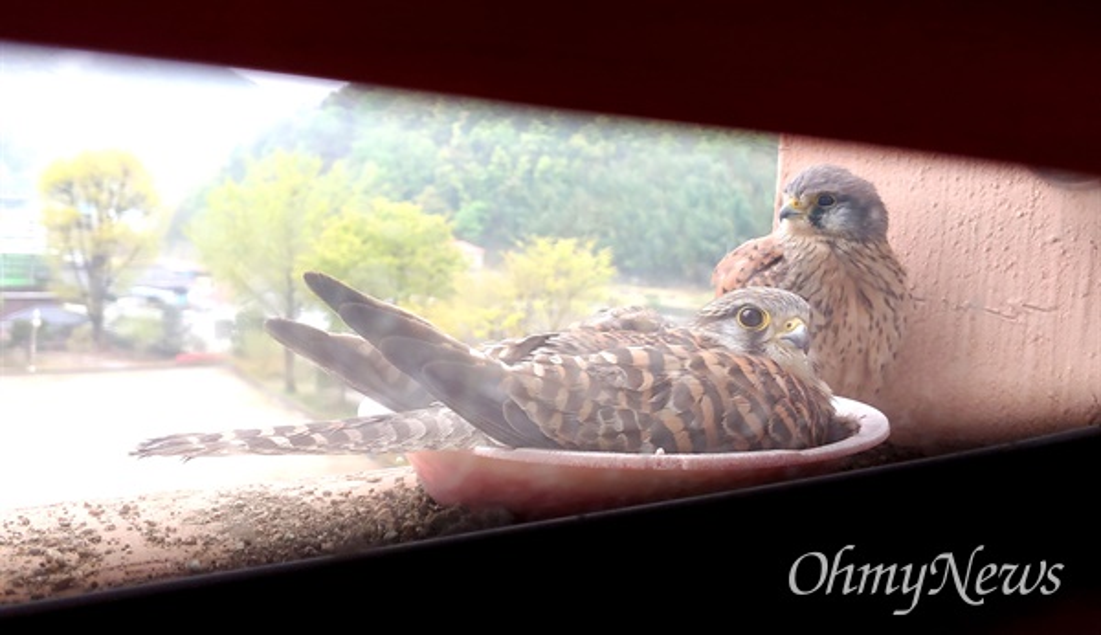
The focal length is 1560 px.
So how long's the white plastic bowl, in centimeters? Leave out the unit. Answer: 22.1
